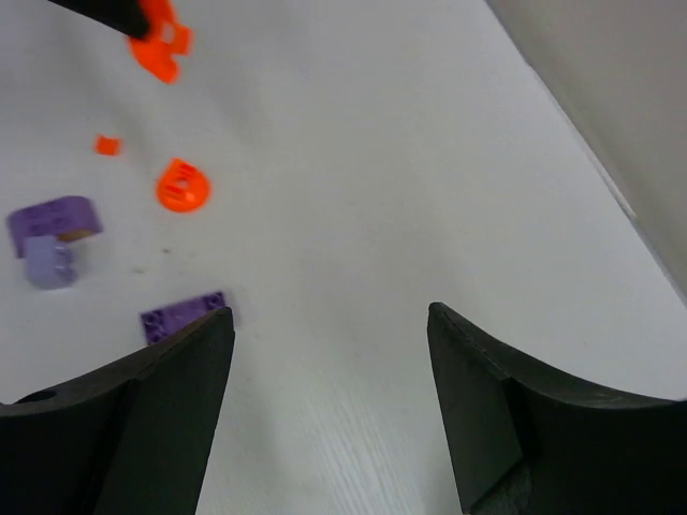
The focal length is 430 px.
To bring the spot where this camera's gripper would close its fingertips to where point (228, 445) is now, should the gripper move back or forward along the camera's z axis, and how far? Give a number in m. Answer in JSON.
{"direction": "forward", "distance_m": 0.165}

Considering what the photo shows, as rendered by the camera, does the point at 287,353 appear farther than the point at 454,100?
No

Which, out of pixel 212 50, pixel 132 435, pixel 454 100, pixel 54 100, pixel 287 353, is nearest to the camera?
pixel 132 435

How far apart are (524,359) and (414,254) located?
1.045ft

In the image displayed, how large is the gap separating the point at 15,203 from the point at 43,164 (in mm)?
41

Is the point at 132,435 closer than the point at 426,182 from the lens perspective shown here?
Yes

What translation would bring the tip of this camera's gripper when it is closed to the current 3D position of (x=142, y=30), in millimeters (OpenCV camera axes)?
(-120, -161, 109)

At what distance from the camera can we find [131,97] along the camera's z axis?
40.7 centimetres

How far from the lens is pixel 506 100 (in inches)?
20.46

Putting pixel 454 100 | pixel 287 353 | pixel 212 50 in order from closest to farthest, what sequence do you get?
1. pixel 287 353
2. pixel 212 50
3. pixel 454 100

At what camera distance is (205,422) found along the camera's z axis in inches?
4.65

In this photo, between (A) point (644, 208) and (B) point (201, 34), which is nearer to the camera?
(B) point (201, 34)

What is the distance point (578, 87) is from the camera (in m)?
0.544

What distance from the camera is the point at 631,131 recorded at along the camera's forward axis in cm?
50.1

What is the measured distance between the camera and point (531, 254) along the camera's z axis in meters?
0.439

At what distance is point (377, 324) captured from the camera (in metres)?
0.374

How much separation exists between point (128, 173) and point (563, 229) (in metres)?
0.443

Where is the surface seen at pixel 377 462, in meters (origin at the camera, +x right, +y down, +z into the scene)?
(0.025, 0.159, 0.332)

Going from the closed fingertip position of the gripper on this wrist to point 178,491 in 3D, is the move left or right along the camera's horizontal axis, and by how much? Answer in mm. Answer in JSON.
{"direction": "left", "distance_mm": 34}

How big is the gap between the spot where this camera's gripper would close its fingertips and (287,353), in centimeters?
21.2

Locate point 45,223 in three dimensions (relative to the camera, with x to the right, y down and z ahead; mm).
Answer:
(-233, -29, 326)

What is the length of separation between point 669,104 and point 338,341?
440 millimetres

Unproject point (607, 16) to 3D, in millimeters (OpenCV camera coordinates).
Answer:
(302, -282, 484)

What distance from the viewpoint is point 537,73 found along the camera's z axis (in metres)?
0.581

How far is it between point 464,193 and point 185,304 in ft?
0.976

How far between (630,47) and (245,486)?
0.588 metres

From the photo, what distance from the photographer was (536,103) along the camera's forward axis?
0.530m
